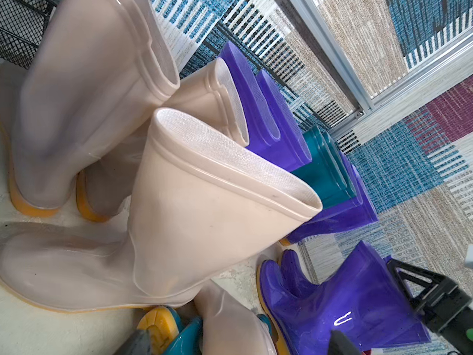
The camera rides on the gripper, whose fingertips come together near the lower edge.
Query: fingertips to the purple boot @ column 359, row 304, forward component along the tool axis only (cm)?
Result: Roughly 25.8 centimeters.
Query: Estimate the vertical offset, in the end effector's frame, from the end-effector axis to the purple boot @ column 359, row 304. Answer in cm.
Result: Go 26.8 centimeters down.
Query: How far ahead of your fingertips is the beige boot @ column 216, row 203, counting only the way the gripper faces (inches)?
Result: 4.6 inches forward.
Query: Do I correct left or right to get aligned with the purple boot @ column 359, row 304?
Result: right
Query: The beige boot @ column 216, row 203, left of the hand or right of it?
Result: I'm going with left.
